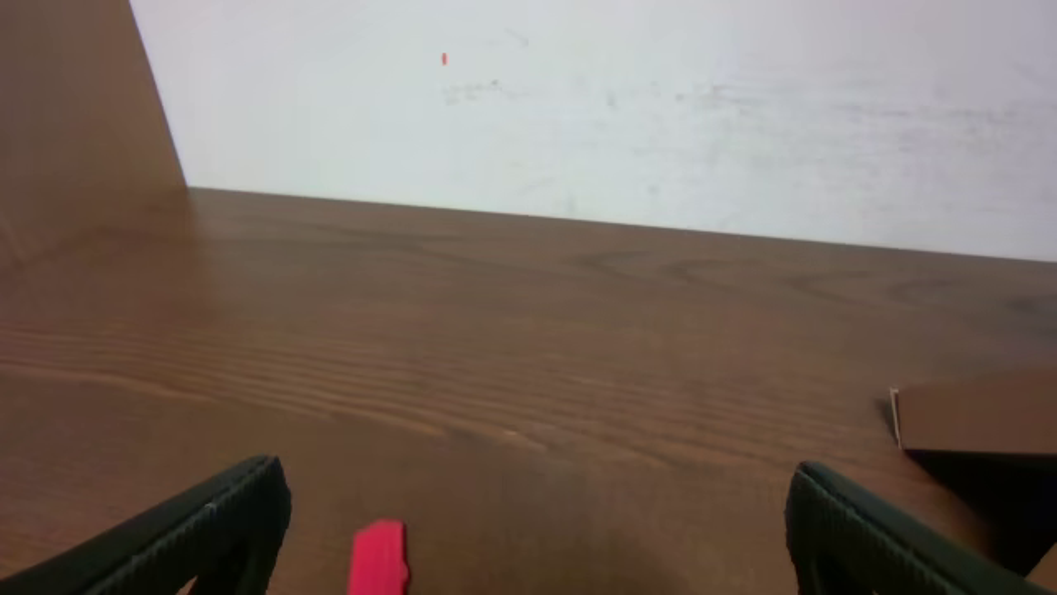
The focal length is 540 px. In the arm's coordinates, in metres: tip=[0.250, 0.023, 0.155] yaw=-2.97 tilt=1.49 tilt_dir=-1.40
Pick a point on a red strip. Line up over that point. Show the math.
Red strip: pixel (380, 569)
Where the gripper would land: below the picture
Offset right in the picture ≈ -0.066 m
Offset up in the picture ≈ 0.083 m
Picture right, in the arm's axes = (cos(yaw), sin(yaw)) = (cos(-2.97), sin(-2.97)) = (-0.985, -0.171)
Picture up, in the arm's axes = (-sin(yaw), cos(yaw)) = (0.171, -0.985)
Move = offset right × picture right + offset up × picture up = -0.066 × (-0.985, -0.171) + 0.083 × (0.171, -0.985) = (0.079, -0.070) m
New position = tip + move = (0.250, 0.023) + (0.079, -0.070) = (0.329, -0.047) m
Distance to move = √(0.079² + (-0.070)²) = 0.106 m
Already lined up (within 0.02 m)? 0.106 ≥ 0.02, so no
